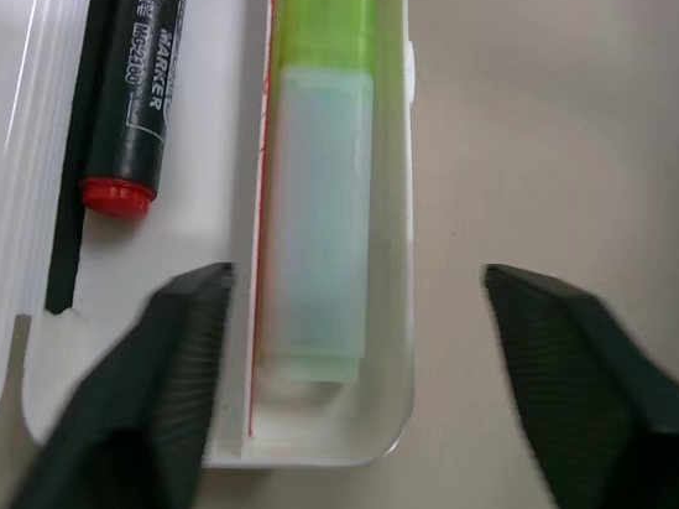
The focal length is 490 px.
> From where this photo was taken, how far away is pixel <287, 491>? No need to be exact.
11 centimeters
> Depth reading at pixel <45, 79>? No need to be exact.
11 centimeters
> Pixel <437, 156> or pixel <166, 349>: which one is nearer the camera?
Pixel <166, 349>
> What's the depth of pixel <335, 305> in this frame? No need to be exact.
11 centimeters
> How far is it from pixel <45, 79> over to pixel <265, 317>? No need to be exact.
7 centimeters
